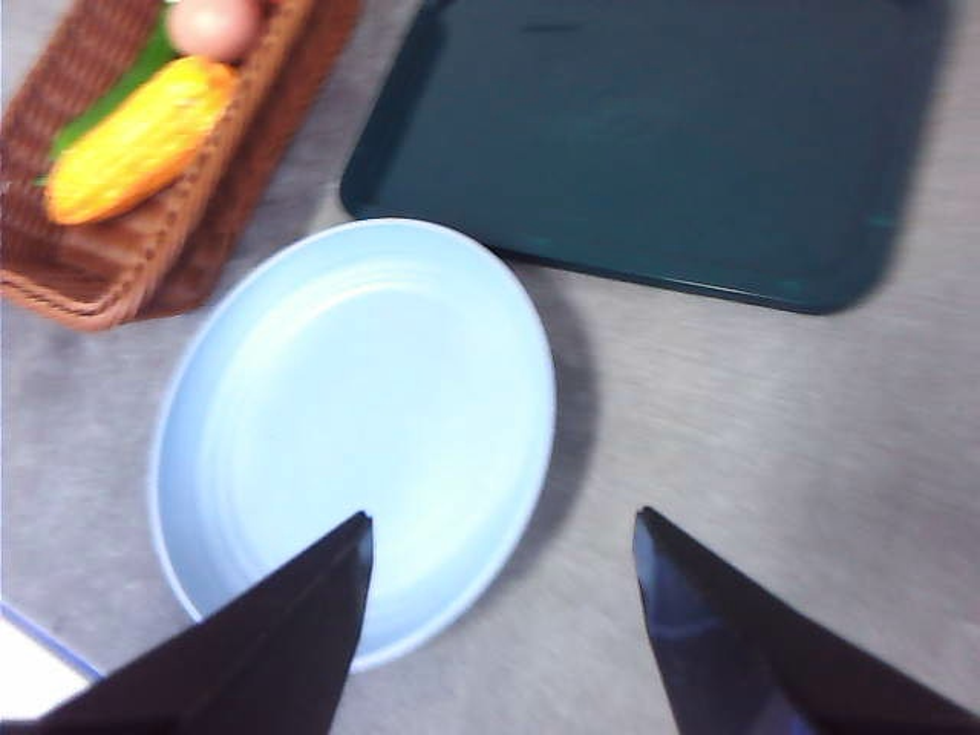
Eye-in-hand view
where is the corn at column 147, row 141 relative to the brown wicker basket at column 150, row 261 in camera left/right, up/down, forward/back terms? Round it. -> 3 centimetres left, 8 centimetres up and 6 centimetres forward.
Moving the plate at column 372, row 375 toward the corn: up or down, as seen in the picture? -> Up.
Determine whether the green pepper is down or up from the brown wicker basket at column 150, row 261 in the image. -> Up.
Which sideways move, left or right, lines the gripper up with the plate at column 372, row 375? -> Left.
Relative to the gripper, is the green pepper positioned on the left or the right in this image? -> Left.
